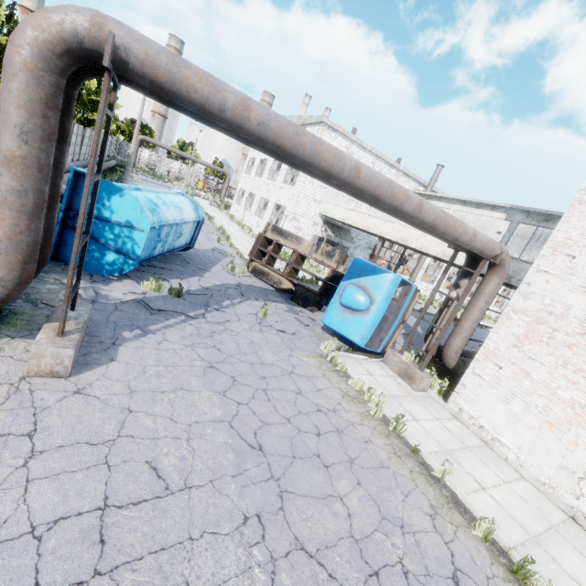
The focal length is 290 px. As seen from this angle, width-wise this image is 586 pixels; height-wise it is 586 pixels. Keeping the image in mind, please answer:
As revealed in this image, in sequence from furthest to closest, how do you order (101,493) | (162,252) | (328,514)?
(162,252)
(328,514)
(101,493)

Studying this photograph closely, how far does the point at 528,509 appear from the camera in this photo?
6371 millimetres

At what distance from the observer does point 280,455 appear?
5219 millimetres

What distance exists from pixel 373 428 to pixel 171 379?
15.6ft

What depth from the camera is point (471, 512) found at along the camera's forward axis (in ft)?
18.6

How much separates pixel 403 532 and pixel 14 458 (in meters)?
5.63

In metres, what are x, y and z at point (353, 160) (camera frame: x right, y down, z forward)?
(1.20, -2.61, 5.78)

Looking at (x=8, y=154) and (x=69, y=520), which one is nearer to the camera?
(x=69, y=520)

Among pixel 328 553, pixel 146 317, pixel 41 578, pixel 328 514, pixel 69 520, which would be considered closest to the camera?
pixel 41 578

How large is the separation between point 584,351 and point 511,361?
5.25 ft

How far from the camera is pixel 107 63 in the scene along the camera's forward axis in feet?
12.0

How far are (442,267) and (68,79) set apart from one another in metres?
39.0

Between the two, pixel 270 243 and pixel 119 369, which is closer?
pixel 119 369

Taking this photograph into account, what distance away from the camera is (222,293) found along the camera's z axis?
1144cm

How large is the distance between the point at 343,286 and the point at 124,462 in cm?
827

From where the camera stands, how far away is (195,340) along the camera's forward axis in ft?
25.2

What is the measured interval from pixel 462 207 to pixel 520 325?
8.60 meters

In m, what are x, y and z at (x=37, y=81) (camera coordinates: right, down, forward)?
(-3.14, -2.59, 3.59)

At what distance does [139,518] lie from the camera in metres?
3.53

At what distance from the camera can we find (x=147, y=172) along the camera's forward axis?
53156 millimetres

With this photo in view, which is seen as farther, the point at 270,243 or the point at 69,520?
the point at 270,243

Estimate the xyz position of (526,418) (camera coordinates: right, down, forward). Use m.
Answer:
(6.27, 3.37, 7.85)

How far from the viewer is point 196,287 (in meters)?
11.1
